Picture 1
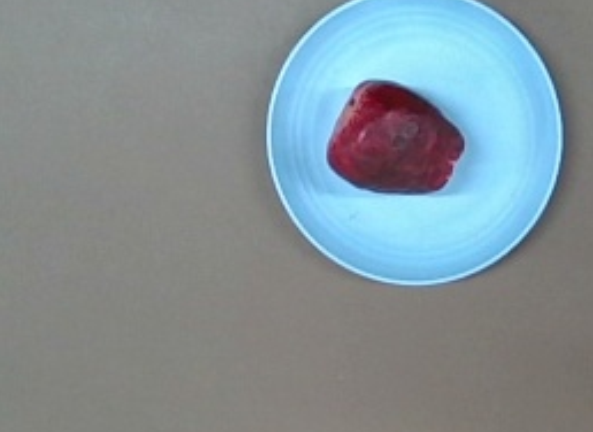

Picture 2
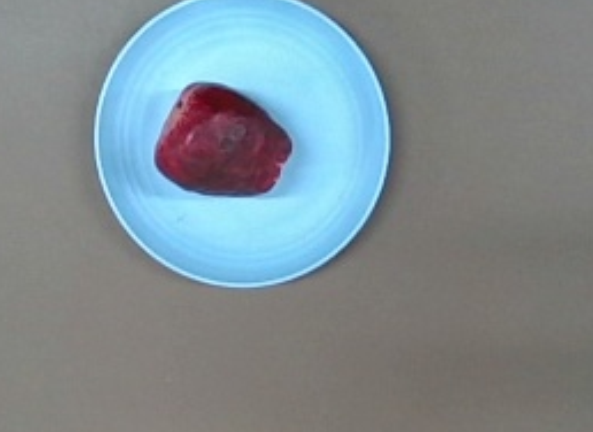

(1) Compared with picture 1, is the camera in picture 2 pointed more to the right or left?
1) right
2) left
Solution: 1) right
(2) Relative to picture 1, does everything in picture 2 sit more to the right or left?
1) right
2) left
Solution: 2) left
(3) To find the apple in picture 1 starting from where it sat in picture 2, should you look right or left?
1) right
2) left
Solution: 1) right
